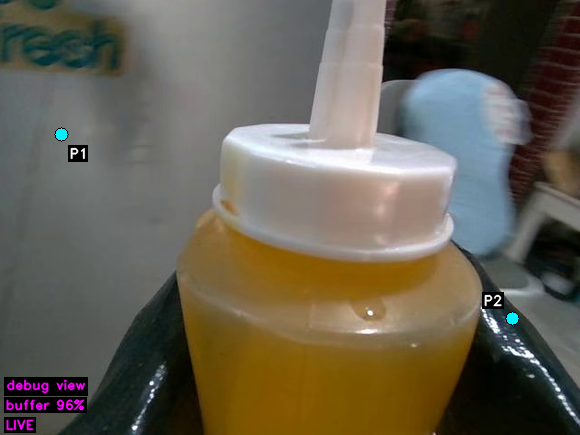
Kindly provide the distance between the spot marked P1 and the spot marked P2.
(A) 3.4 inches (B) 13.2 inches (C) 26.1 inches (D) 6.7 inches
B
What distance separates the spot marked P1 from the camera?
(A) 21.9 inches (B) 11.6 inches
B
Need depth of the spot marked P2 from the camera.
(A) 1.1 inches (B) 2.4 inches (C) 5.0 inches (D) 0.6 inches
B
